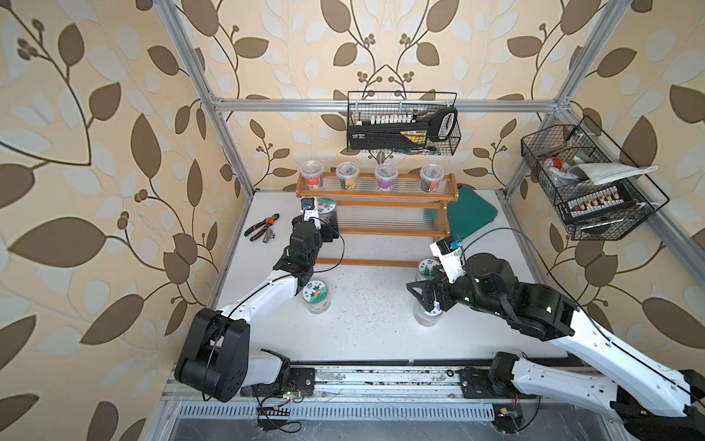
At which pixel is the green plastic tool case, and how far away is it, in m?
(467, 216), 0.768 m
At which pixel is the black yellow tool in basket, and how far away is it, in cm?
(411, 132), 82.6 cm
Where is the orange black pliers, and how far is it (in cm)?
(264, 227), 109.8 cm
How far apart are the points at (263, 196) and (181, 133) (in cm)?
46.3
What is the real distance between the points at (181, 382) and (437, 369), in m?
0.635
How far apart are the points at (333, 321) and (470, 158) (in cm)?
83.1
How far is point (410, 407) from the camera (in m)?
0.719
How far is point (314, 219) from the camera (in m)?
0.731
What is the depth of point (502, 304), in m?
0.460
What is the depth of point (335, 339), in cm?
83.7
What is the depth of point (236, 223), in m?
1.173
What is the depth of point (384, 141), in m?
0.862
